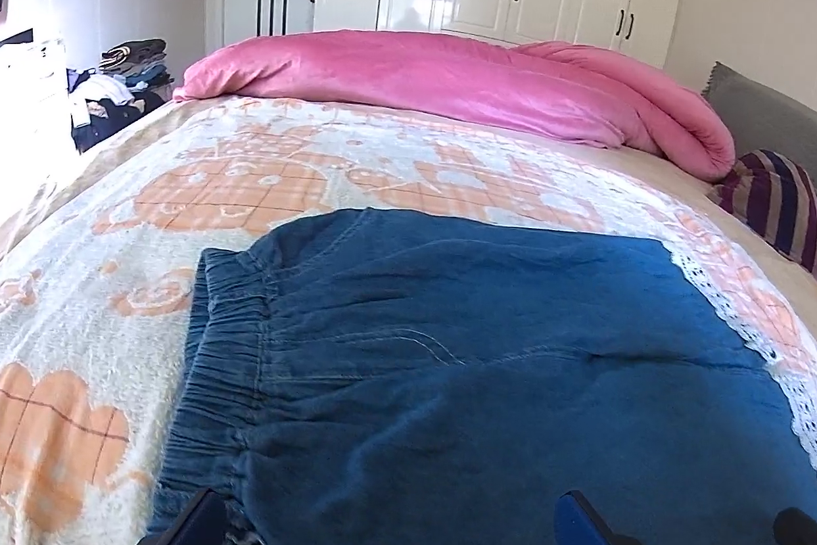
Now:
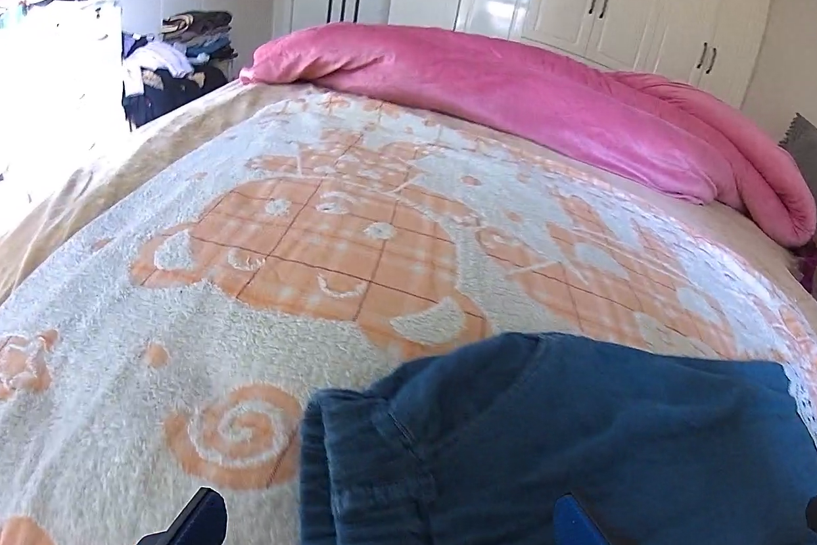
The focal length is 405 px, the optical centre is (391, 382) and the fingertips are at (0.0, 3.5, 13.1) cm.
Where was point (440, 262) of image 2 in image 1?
[312, 191]
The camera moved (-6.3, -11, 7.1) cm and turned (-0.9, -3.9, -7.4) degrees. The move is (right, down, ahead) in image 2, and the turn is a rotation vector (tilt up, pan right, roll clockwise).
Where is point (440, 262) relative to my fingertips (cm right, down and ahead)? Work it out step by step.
Match in image 1: (312, 191)
Lens distortion: too large to triangulate
Estimated depth ≈ 28.3 cm
Right of the camera ≈ 3.6 cm
Down from the camera ≈ -8.7 cm
Offset = (right, down, depth) − fingertips = (3.6, -8.7, 28.3) − (0.0, 3.5, 13.1) = (3.6, -12.2, 15.2) cm
Is that point where the fingertips would close? no
